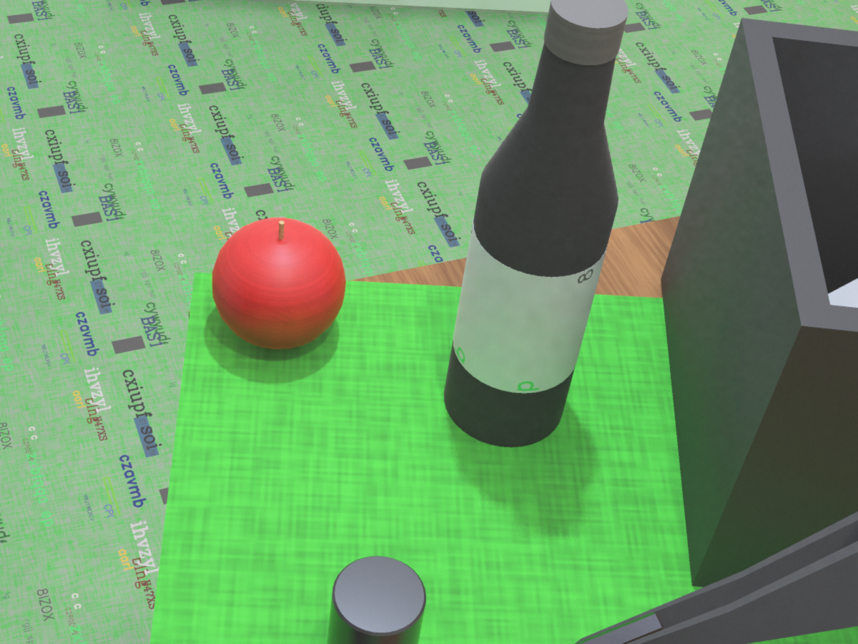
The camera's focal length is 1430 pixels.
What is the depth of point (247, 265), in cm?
68.2
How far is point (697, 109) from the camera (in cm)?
245.8
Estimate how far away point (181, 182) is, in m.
2.186
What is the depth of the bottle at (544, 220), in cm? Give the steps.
Actual size ≈ 5.8 cm
Edges: (476, 208), (610, 232)
Size in pixels = √((610 - 476)² + (232 - 208)²) = 136 px
Distance from the camera = focal length × actual size / size in pixels = 1430 × 5.8 / 136 = 61.0 cm
